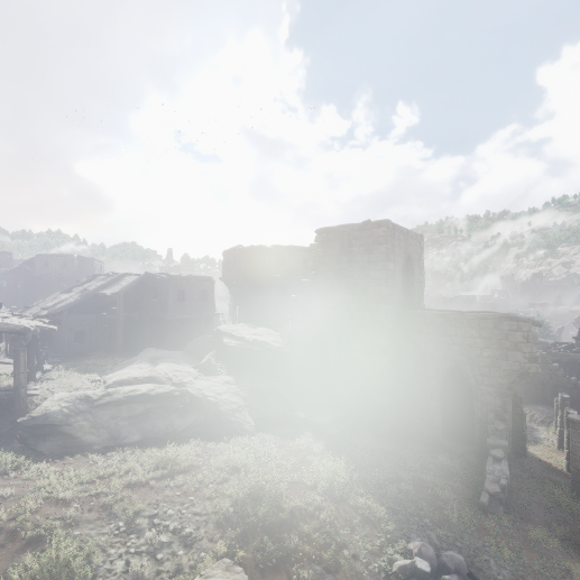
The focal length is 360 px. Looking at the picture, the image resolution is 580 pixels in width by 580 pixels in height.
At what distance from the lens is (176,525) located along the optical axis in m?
9.49

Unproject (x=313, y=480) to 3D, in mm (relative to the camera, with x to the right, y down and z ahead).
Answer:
(774, 6290, 12019)

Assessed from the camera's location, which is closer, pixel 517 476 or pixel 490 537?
pixel 490 537

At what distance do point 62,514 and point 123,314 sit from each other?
682 inches

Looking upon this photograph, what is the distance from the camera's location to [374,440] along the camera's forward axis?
15.8m

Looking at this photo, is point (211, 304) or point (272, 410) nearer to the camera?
point (272, 410)

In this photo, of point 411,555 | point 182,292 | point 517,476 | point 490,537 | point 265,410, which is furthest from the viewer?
point 182,292

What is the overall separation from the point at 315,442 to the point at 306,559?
6.38 metres

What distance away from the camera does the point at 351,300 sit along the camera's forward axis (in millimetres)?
18789

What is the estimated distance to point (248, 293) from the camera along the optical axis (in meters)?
34.1

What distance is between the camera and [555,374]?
27.6 metres

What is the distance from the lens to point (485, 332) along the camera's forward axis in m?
16.1

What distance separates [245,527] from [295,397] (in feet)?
35.9

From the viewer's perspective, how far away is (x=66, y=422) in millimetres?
13326

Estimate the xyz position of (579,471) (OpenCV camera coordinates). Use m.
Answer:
(11.27, 7.09, 14.25)

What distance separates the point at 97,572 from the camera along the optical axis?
25.9 feet

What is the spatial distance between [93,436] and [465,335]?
1595 cm

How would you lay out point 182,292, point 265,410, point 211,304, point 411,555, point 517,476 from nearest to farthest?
1. point 411,555
2. point 517,476
3. point 265,410
4. point 182,292
5. point 211,304

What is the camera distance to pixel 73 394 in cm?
1450

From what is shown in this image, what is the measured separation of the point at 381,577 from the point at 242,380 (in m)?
11.6

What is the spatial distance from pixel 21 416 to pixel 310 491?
1130cm

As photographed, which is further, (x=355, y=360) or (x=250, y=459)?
(x=355, y=360)

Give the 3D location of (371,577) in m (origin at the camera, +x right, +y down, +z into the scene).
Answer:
(2.00, 7.04, 9.01)
